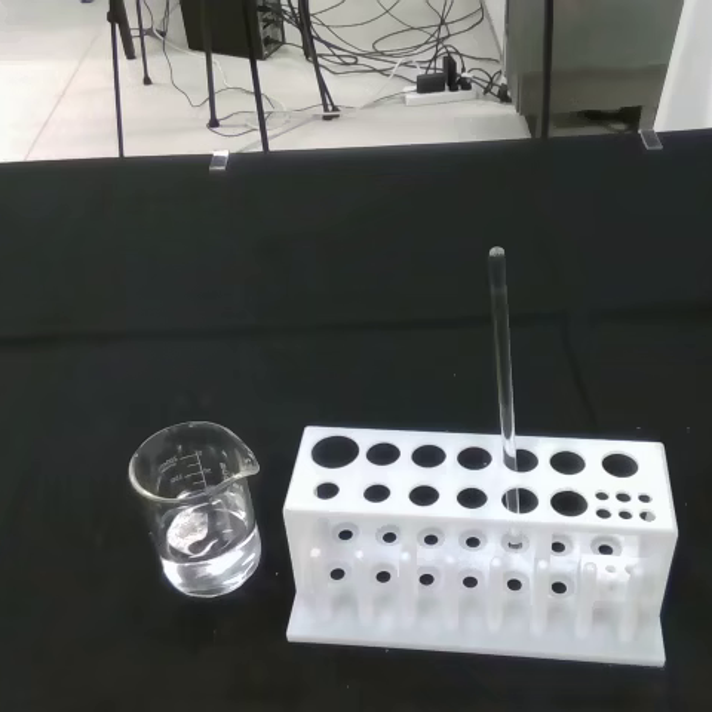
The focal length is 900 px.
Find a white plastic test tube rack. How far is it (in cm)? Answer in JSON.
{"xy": [413, 555], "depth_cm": 54.1}
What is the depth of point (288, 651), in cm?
55.8
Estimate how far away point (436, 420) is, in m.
0.71
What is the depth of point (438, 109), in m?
2.74
